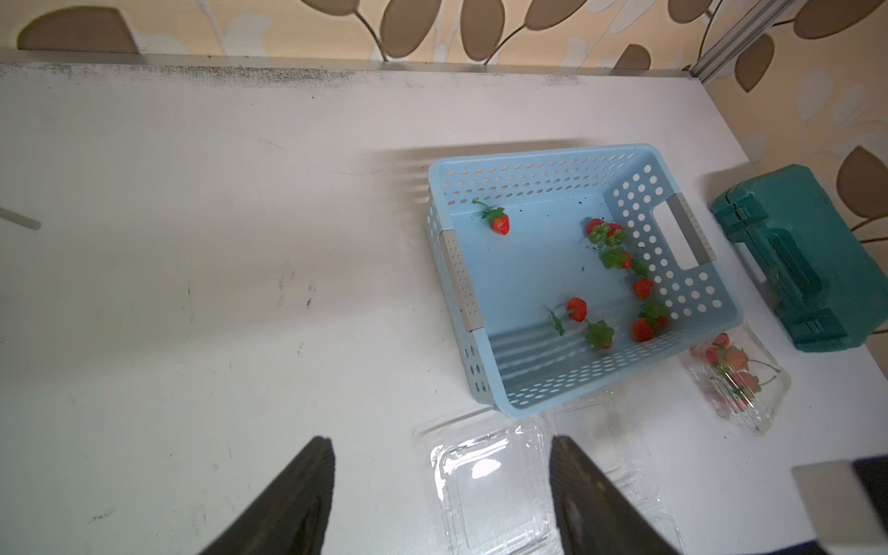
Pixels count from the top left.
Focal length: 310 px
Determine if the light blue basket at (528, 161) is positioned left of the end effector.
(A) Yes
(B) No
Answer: (B)
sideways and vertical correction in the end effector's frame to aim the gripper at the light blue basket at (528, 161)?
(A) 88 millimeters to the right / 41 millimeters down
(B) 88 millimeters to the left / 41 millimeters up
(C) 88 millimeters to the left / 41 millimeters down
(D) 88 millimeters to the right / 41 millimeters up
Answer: (D)
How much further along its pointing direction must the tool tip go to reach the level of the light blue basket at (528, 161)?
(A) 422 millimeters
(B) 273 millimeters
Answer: (B)
